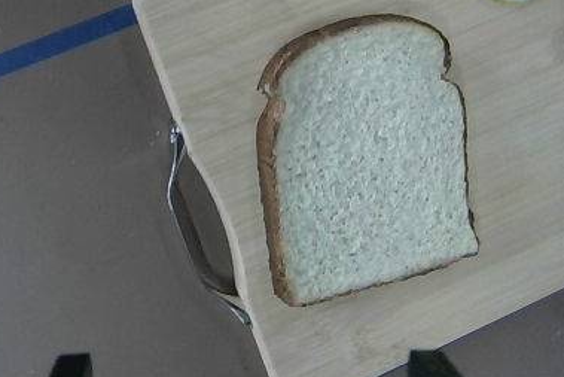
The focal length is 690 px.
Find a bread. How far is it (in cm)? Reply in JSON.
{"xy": [360, 130], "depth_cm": 33.1}
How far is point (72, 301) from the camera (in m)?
0.347
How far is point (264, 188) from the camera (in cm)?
33.4
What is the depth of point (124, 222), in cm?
34.3
